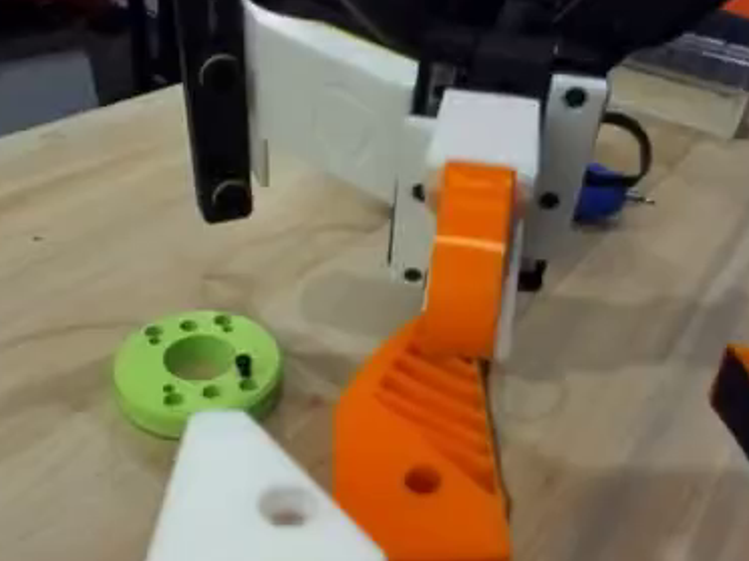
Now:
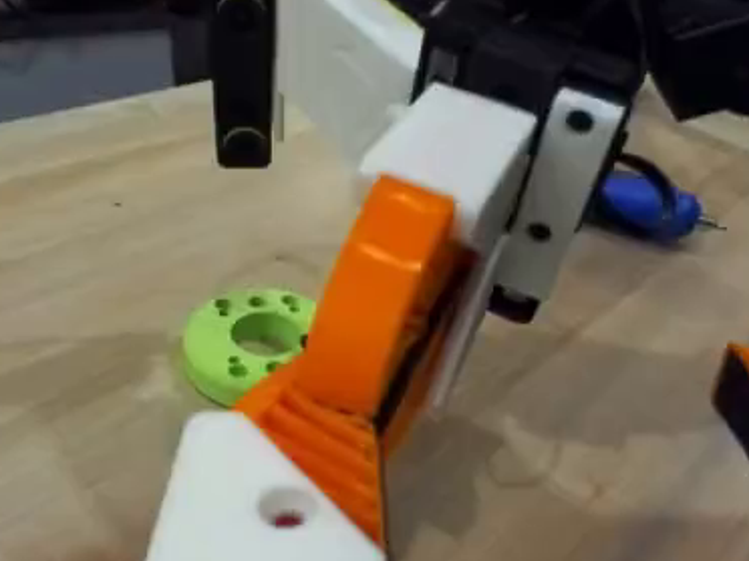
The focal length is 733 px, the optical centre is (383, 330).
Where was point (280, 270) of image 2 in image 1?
[210, 291]
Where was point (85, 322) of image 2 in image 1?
[10, 366]
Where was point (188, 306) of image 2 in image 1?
[117, 338]
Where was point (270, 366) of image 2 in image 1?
[208, 391]
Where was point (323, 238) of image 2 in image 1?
[253, 254]
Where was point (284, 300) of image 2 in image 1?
[217, 321]
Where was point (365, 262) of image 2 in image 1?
moved
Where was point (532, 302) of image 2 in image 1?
moved
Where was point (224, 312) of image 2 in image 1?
[155, 340]
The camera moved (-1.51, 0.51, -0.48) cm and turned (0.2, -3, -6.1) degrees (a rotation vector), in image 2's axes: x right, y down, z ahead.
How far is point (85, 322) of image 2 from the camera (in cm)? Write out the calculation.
Same point in image 1: (10, 366)
Lens distortion: small
Corrected for the turn = (10, 366) rotated by (-0.2, 3, 6.1) degrees = (55, 331)
Disparity in x = 55 - 85 = -30 px
Pixels from centre = 55 - 383 = -328 px
Depth = (focal length × move right - pixels from centre × move ahead) / disparity = (733 × (-1.51) - (-328) × (-0.48)) / (-30) = (-1106.83 - 157.44) / (-30) = -1264.27 / (-30) = 42.1 cm
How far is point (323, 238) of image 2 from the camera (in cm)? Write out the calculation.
Same point in image 1: (253, 254)
Lens distortion: small
Corrected for the turn = (253, 254) rotated by (-0.2, 3, 6.1) degrees = (301, 246)
Disparity in x = 301 - 323 = -22 px
Pixels from centre = 301 - 383 = -82 px
Depth = (focal length × move right - pixels from centre × move ahead) / disparity = (733 × (-1.51) - (-82) × (-0.48)) / (-22) = (-1106.83 - 39.36) / (-22) = -1146.19 / (-22) = 52.1 cm
